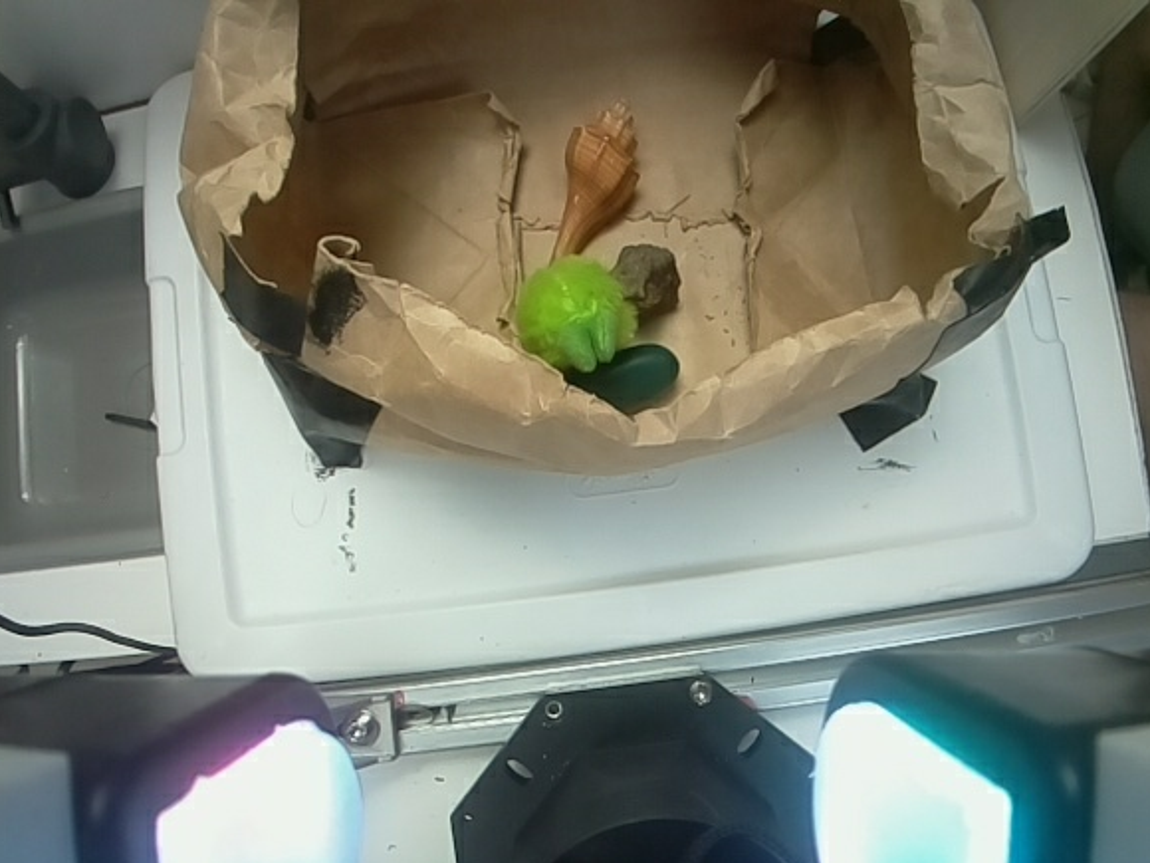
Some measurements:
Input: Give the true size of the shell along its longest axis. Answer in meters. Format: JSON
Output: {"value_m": 0.055}
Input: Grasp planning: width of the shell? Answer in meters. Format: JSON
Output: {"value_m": 0.030}
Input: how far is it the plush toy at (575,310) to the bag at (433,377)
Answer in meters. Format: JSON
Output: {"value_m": 0.088}
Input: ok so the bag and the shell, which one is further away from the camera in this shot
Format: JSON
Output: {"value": "shell"}
